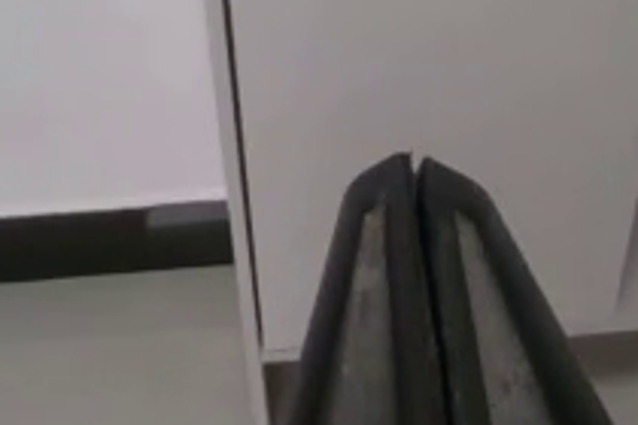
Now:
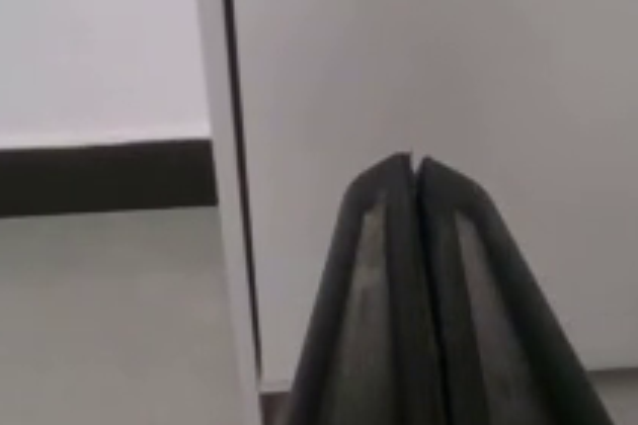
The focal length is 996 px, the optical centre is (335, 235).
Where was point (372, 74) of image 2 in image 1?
[335, 70]
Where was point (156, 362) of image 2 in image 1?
[177, 385]
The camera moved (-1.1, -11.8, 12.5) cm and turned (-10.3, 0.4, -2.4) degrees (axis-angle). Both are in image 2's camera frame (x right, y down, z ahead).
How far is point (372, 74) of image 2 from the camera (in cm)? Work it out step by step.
In image 1: (335, 70)
Lens distortion: small
Without the rotation = (335, 70) rotated by (10.3, -0.4, 2.4) degrees = (339, -122)
Parallax in y = -122 - 74 = -196 px
Pixels from centre = -122 - 235 = -357 px
Depth = (focal length * move down - pixels from centre * move ahead) / parallax = (996 * (-11.8) - (-357) * 12.5) / (-196) = (-11752.8 - (-4462.5)) / (-196) = -7290.3 / (-196) = 37.2 cm
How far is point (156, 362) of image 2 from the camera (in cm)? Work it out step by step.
In image 1: (177, 385)
Lens distortion: small
Without the rotation = (177, 385) rotated by (10.3, -0.4, 2.4) degrees = (169, 198)
Parallax in y = 198 - 362 = -164 px
Pixels from centre = 198 - 235 = -37 px
Depth = (focal length * move down - pixels from centre * move ahead) / parallax = (996 * (-11.8) - (-37) * 12.5) / (-164) = (-11752.8 - (-462.5)) / (-164) = -11290.3 / (-164) = 68.8 cm
